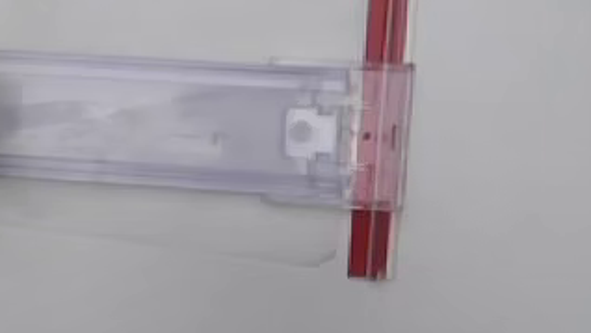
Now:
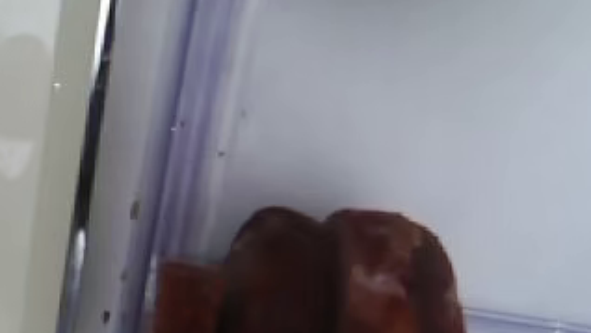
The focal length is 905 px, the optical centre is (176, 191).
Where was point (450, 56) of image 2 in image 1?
out of view
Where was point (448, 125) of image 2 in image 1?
out of view
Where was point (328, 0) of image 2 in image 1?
out of view
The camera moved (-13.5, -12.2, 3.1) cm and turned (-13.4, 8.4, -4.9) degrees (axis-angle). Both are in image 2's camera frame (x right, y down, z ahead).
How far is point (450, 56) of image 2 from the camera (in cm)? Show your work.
Match in image 1: out of view, so can't triangulate
Estimated depth ≈ 17.1 cm
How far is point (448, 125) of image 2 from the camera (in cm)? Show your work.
Match in image 1: out of view, so can't triangulate
Estimated depth ≈ 17.6 cm
